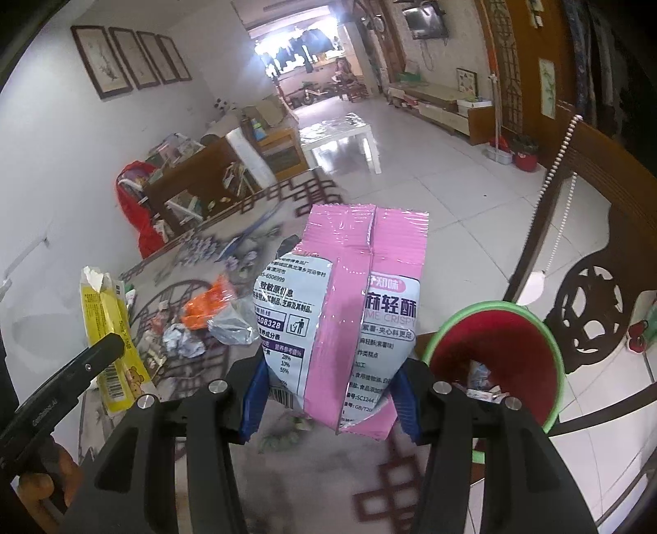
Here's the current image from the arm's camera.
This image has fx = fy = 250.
In normalised coordinates running from -1 at the left edge to +1 at the right edge, is the orange bag at x=204, y=307's horizontal coordinate positive or negative?
negative
To centre the yellow packet at x=124, y=380 by trimming the frame, which side should I trim, left or right?
right
